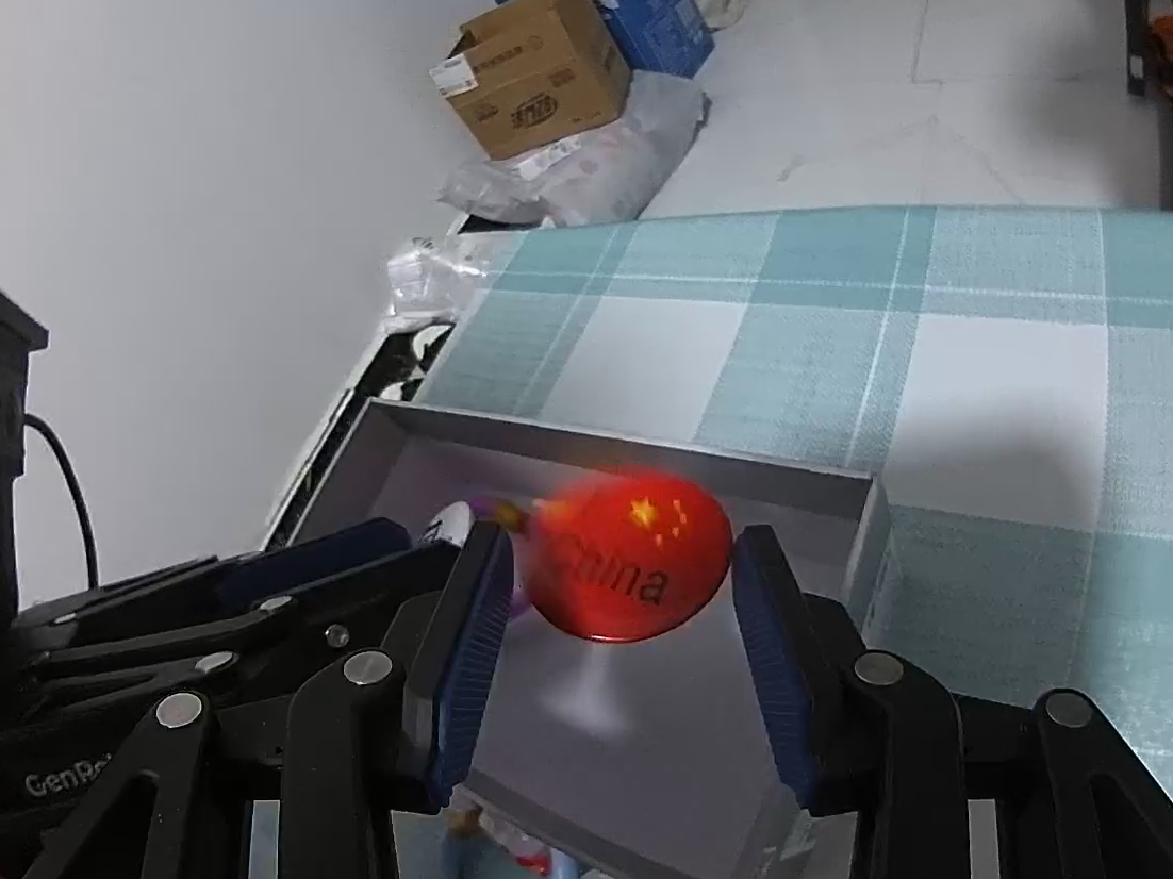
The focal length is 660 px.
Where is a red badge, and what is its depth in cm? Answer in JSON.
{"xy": [632, 551], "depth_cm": 12.2}
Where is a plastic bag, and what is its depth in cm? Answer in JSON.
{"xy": [608, 171], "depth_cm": 98.9}
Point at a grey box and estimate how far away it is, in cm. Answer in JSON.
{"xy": [632, 758], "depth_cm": 16.6}
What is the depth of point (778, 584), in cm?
9.8
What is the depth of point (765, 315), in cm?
25.3
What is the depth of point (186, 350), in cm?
79.8
